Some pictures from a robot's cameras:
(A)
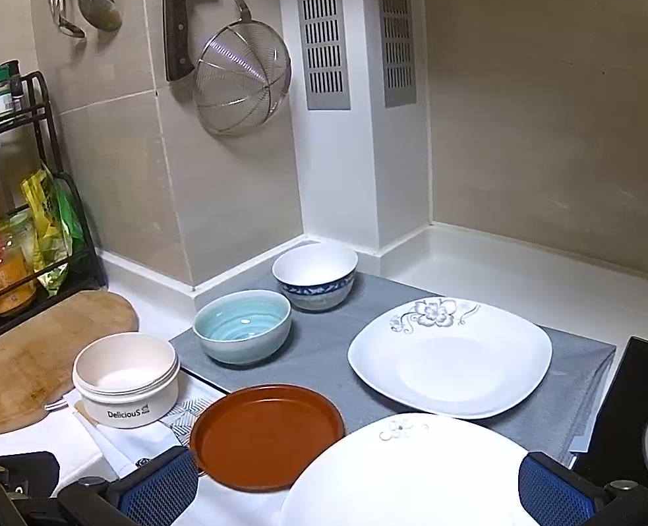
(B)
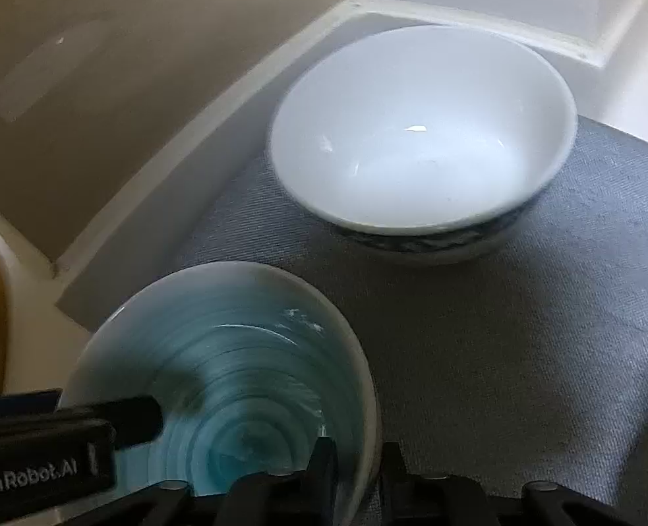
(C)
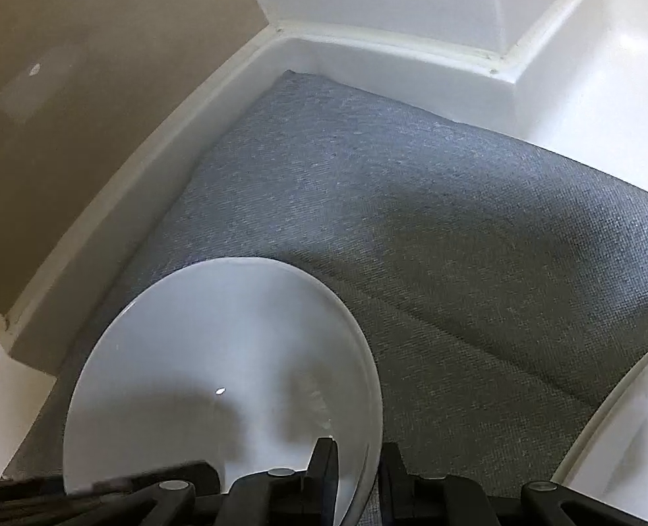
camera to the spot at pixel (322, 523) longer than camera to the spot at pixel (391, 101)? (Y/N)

N

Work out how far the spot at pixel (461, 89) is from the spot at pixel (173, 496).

8.5 in

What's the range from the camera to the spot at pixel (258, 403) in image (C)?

6.7 in

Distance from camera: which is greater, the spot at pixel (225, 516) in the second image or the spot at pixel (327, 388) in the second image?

the spot at pixel (327, 388) in the second image

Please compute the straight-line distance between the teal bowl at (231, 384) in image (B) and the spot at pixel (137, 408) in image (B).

1.4 in

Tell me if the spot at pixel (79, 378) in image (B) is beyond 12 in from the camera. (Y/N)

N

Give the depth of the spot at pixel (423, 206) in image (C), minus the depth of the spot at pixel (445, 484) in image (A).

-5.9 in

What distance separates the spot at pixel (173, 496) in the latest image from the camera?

3.2 in

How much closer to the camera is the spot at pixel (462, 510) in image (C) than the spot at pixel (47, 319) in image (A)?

25.9 in

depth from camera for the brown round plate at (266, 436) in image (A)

18.2 in

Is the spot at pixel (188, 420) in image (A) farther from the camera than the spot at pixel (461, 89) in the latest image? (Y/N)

Y

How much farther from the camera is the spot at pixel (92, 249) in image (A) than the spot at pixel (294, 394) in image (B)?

25.7 in

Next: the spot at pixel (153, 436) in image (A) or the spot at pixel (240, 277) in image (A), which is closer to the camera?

the spot at pixel (153, 436) in image (A)

